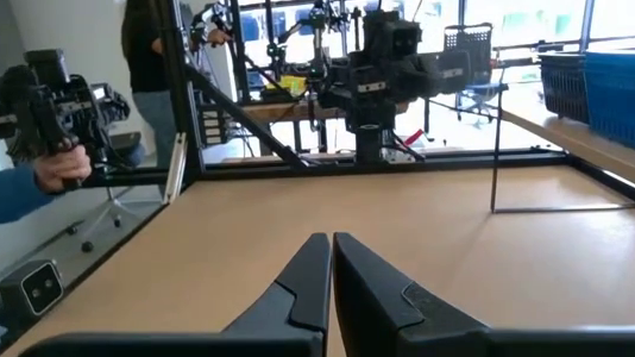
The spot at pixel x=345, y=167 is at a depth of 73.9 centimeters.
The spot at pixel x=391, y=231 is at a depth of 51.4 centimeters.
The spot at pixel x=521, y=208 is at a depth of 54.3 centimeters.
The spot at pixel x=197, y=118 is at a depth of 76.4 centimeters.
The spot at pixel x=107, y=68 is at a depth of 308.2 centimeters.
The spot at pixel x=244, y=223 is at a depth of 57.6 centimeters.
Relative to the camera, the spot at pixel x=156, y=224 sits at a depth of 60.0 centimeters.
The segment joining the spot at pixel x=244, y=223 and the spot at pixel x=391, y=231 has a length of 21.8 centimeters.
